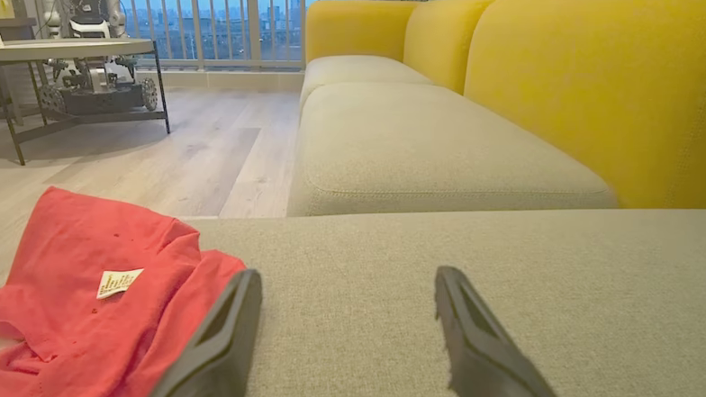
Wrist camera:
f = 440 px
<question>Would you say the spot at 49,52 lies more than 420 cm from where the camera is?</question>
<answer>No</answer>
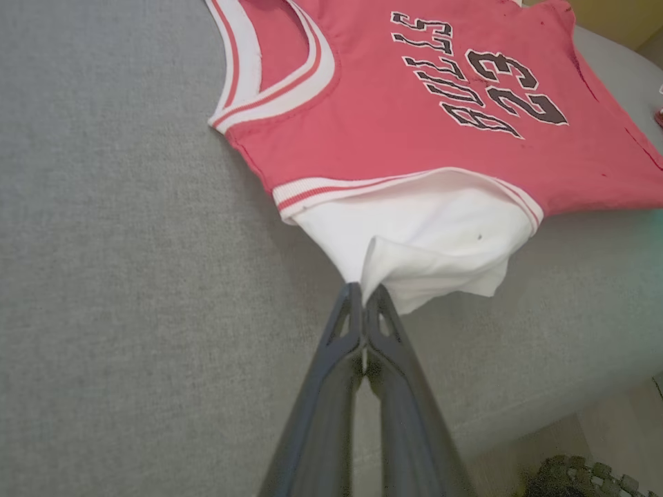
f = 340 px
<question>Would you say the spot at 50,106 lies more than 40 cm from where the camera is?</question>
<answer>No</answer>
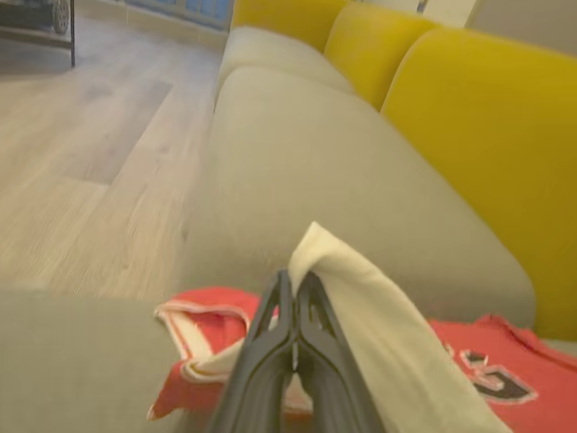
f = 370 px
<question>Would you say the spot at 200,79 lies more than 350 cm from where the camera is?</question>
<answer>No</answer>
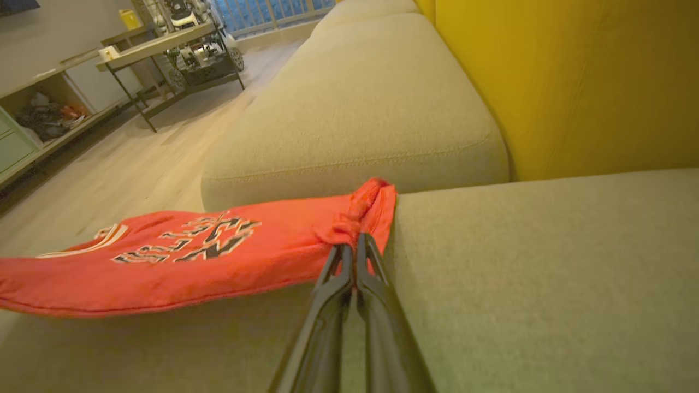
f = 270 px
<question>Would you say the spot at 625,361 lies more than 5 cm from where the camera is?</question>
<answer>Yes</answer>
